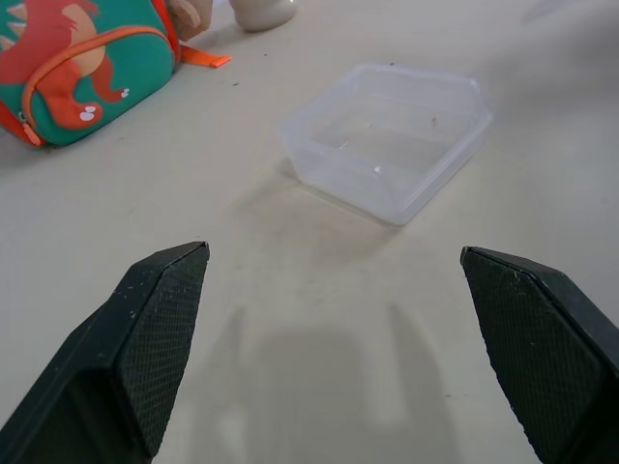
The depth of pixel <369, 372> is 6.2 in.
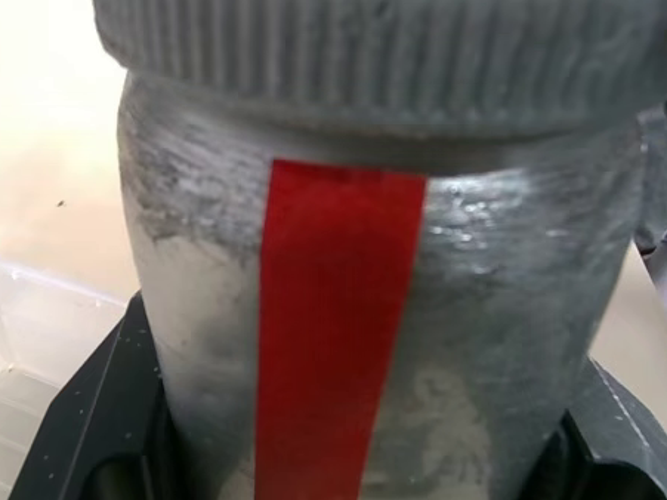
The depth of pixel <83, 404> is 2.5 in.
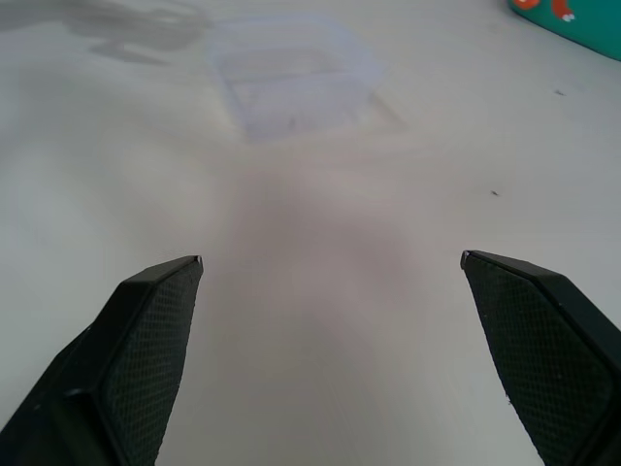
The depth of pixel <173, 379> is 3.2 in.
